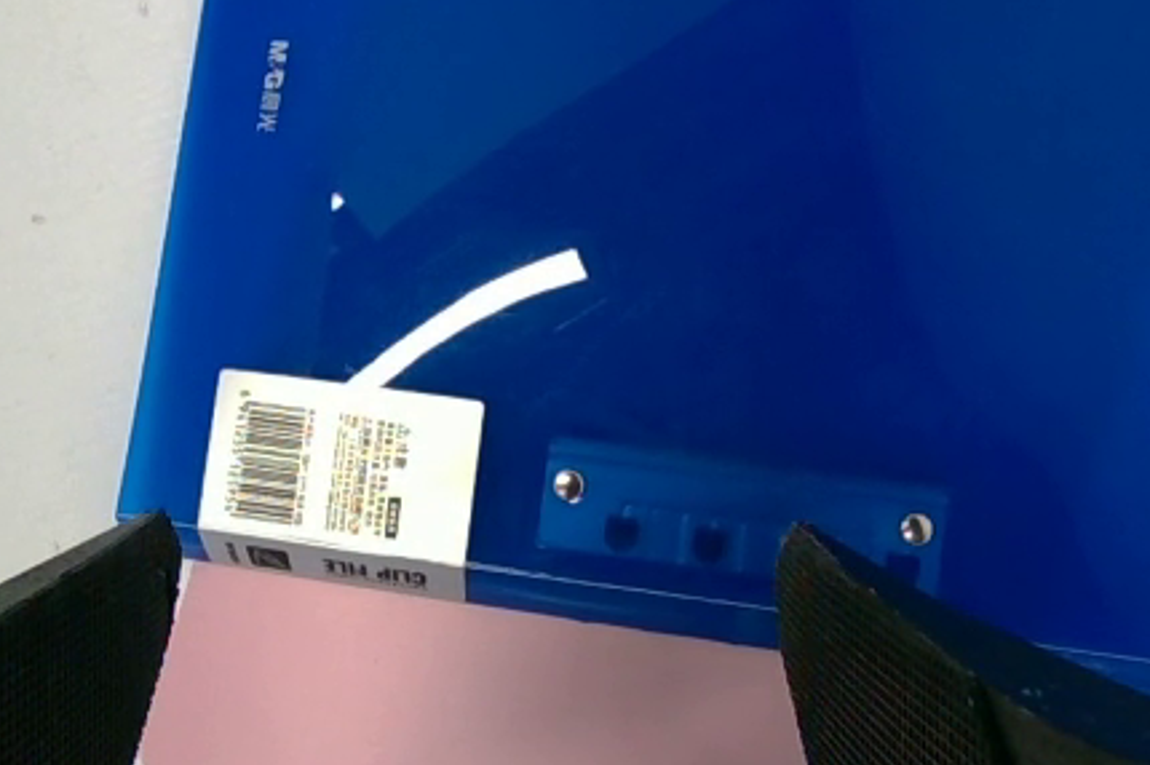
The span of the white barcode sticker from edge to edge is 6.9 centimeters.
